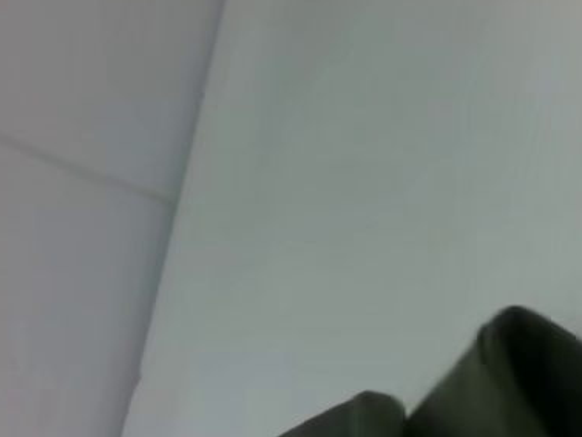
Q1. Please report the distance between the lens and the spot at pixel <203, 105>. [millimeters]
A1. Roughly 1137 mm from the viewpoint.

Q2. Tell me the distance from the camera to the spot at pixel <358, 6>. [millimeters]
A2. 686 mm.

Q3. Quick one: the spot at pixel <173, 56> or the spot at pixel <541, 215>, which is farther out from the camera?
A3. the spot at pixel <173, 56>

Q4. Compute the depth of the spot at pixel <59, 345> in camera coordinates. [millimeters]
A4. The spot at pixel <59, 345> sits about 938 mm away.

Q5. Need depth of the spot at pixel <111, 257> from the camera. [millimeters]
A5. Roughly 1009 mm.

